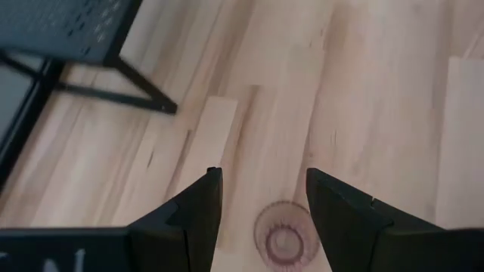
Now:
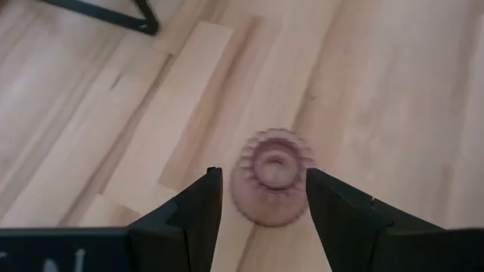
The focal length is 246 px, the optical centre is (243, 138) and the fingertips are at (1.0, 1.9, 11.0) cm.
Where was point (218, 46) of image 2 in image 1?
[227, 118]
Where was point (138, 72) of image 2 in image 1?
[167, 149]
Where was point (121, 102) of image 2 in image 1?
[156, 179]
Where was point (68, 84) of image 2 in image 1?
[114, 164]
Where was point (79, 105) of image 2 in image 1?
[125, 182]
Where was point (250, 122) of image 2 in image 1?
[263, 183]
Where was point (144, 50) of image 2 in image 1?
[168, 128]
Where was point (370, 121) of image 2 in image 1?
[360, 170]
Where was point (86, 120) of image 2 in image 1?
[133, 195]
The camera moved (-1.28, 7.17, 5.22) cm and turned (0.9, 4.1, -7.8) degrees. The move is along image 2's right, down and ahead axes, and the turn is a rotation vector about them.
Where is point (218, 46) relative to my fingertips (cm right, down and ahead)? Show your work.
Same point in image 1: (227, 118)
Lens distortion: small
With the camera's turn undone = (227, 118) rotated by (-0.9, -4.1, 7.8) degrees = (212, 119)
Parallax in y = 119 - 46 = 73 px
Pixels from centre = 119 - 138 = -19 px
Depth = (focal length · move down - pixels from centre · move ahead) / parallax = (246 · 7.17 - (-19) · 5.22) / 73 = (1763.82 - (-99.18)) / 73 = 1863 / 73 = 25.5 cm
Right of the camera = (x - centre x) · depth / focal length = (218 - 243) · 25.5 / 246 = -2.6 cm
Down from the camera = (y - centre y) · depth / focal length = (46 - 138) · 25.5 / 246 = -9.5 cm
From the fingertips = (right, down, depth) - fingertips = (-2.6, -9.5, 25.5) - (1.0, 1.9, 11.0) = (-3.6, -11.4, 14.5) cm
Between the fingers? no
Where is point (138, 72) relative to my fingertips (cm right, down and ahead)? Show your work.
Same point in image 1: (167, 149)
Lens distortion: small
With the camera's turn undone = (167, 149) rotated by (-0.9, -4.1, 7.8) degrees = (146, 141)
Parallax in y = 141 - 72 = 69 px
Pixels from centre = 141 - 138 = 3 px
Depth = (focal length · move down - pixels from centre · move ahead) / parallax = (246 · 7.17 - 3 · 5.22) / 69 = (1763.82 - 15.66) / 69 = 1748.16 / 69 = 25.3 cm
Right of the camera = (x - centre x) · depth / focal length = (138 - 243) · 25.3 / 246 = -10.8 cm
Down from the camera = (y - centre y) · depth / focal length = (72 - 138) · 25.3 / 246 = -6.8 cm
From the fingertips = (right, down, depth) - fingertips = (-10.8, -6.8, 25.3) - (1.0, 1.9, 11.0) = (-11.8, -8.7, 14.3) cm
Between the fingers? no
